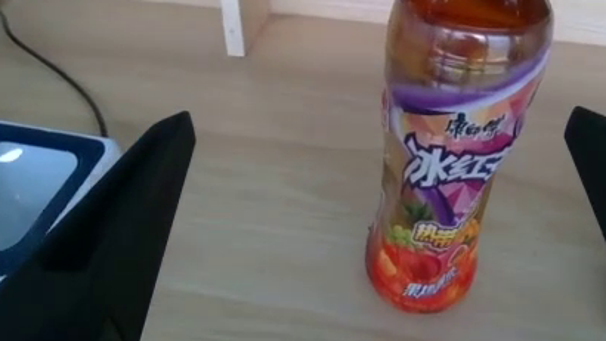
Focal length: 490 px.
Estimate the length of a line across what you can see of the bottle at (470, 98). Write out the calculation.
Physical size ≈ 5.1 cm
Edge pixels: (387, 83), (525, 108)
Apparent size = √((525 - 387)² + (108 - 83)²) = 140 px
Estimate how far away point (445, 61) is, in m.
0.157
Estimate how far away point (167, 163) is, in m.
0.100
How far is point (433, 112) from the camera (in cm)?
17.3
